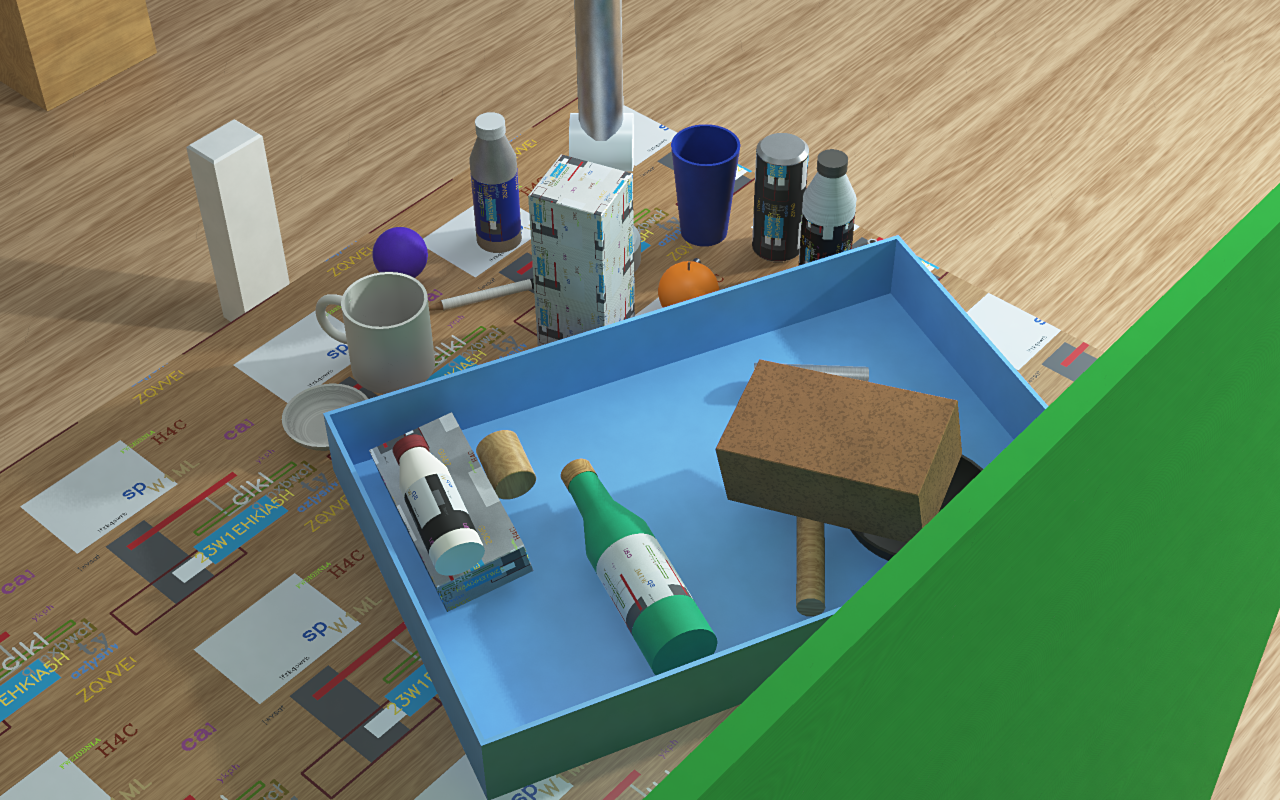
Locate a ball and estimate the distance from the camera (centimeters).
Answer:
[400,252], 189.8 centimeters

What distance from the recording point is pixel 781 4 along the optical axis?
3.998m

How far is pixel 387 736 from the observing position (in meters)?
1.531

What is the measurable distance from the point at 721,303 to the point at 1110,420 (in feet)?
2.358

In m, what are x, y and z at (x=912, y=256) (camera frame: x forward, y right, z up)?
(1.845, 0.269, 0.142)

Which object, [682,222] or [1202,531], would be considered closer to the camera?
[1202,531]

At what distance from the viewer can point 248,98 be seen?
3768mm

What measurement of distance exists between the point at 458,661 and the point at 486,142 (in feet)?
1.866

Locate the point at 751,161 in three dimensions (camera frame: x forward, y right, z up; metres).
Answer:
(3.604, 0.215, 0.460)

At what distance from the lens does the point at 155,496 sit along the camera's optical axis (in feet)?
5.659

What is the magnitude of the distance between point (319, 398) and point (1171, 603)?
0.811m

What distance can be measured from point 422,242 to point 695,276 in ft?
0.944

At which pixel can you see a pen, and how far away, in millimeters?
(483, 295), 1909 millimeters

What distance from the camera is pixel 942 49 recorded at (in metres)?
3.871

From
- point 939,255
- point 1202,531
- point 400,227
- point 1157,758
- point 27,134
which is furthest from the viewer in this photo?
point 27,134

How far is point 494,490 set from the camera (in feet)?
5.456

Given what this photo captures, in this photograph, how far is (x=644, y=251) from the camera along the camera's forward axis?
197.1cm

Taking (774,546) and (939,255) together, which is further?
(939,255)

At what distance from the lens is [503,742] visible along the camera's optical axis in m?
1.443
